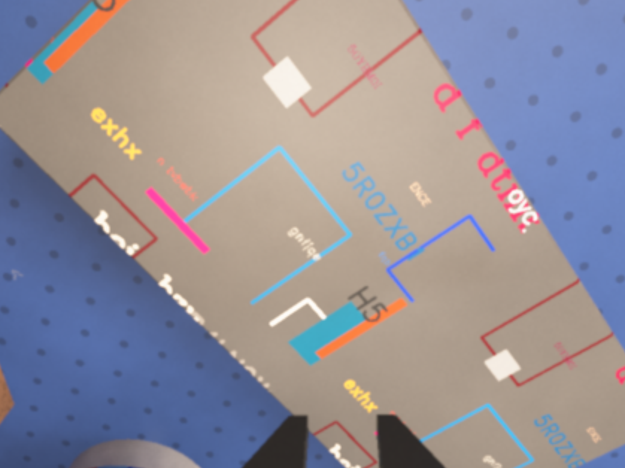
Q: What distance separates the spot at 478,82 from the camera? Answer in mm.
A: Its depth is about 181 mm.
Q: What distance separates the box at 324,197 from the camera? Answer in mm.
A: Its depth is about 152 mm.
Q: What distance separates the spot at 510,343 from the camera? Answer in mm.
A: Its depth is about 166 mm.
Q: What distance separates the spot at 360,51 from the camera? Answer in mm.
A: Its depth is about 138 mm.
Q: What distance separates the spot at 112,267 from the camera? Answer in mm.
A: Its depth is about 212 mm.
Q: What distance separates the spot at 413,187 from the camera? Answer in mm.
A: Its depth is about 149 mm.
